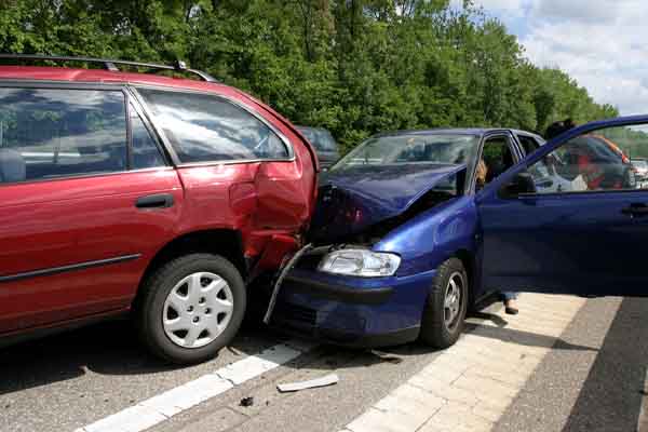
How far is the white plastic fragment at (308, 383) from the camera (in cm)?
347.6
